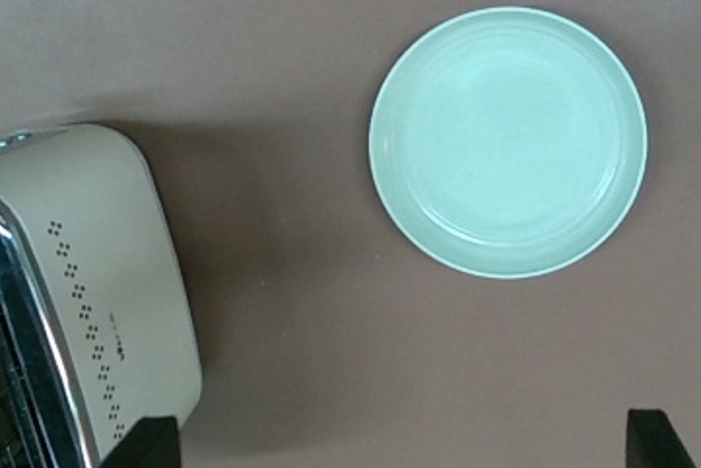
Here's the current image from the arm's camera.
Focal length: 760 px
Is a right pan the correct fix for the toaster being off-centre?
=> No.
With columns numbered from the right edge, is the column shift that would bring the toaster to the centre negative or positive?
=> Negative.
